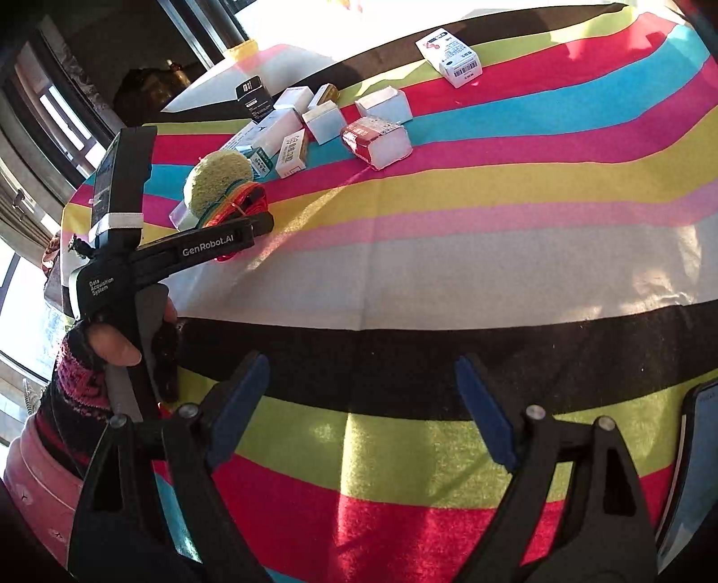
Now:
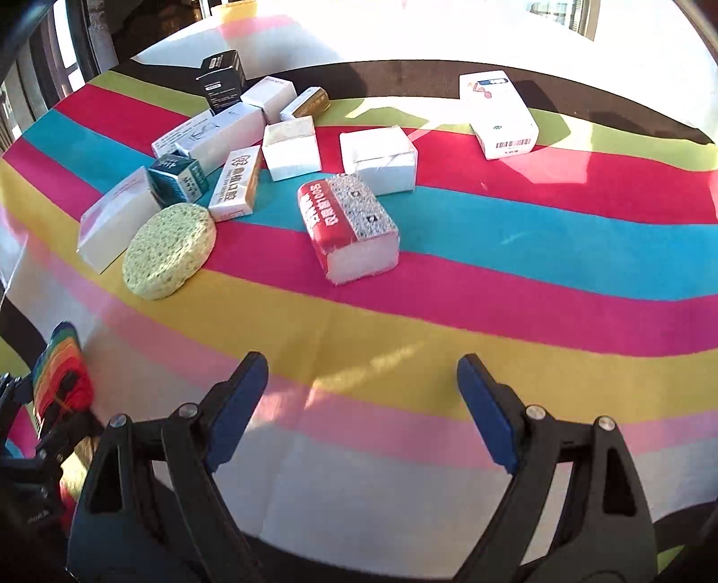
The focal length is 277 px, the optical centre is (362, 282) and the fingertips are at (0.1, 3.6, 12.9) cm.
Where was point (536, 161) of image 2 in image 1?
[488, 77]
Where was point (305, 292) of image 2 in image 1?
[361, 180]
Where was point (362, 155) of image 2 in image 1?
[372, 104]
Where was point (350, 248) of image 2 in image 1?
[379, 139]
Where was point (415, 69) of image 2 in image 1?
[387, 50]
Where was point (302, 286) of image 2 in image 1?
[358, 179]
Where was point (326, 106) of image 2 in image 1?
[338, 95]
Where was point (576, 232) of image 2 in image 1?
[531, 105]
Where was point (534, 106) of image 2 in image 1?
[473, 43]
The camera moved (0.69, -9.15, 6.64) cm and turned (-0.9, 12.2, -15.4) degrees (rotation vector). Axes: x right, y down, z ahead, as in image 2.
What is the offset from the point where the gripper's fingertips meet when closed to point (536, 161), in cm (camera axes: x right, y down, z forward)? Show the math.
Match in image 1: (488, 77)
Lens distortion: too large to triangulate
Depth ≈ 18.2 cm
Right of the camera ≈ 14.6 cm
Down from the camera ≈ -10.2 cm
From the fingertips = (right, down, depth) - fingertips = (14.6, -10.2, 18.2) - (0.1, 3.6, 12.9) = (14.5, -13.8, 5.3) cm
Would the fingertips close on that exact spot? no
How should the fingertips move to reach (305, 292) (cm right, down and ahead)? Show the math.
Match in image 1: (361, 180)
Lens distortion: small
With the camera's turn undone = (361, 180) rotated by (0.9, -12.2, 15.4) degrees = (330, 169)
Shift in y = 169 - 292 = -123 px
Pixels from centre = 169 - 282 = -113 px
Depth = (focal length * move down - pixels from centre * move ahead) / shift = (277 * (-9.15) - (-113) * 6.64) / (-123) = (-2534.55 - (-750.32)) / (-123) = -1784.23 / (-123) = 14.5 cm
Right of the camera = (x - centre x) * depth / focal length = (305 - 362) * 14.5 / 277 = -3.0 cm
Down from the camera = (y - centre y) * depth / focal length = (292 - 282) * 14.5 / 277 = 0.5 cm
From the fingertips = (right, down, depth) - fingertips = (-3.0, 0.5, 14.5) - (0.1, 3.6, 12.9) = (-3.1, -3.1, 1.6) cm
Would the fingertips close on that exact spot? no
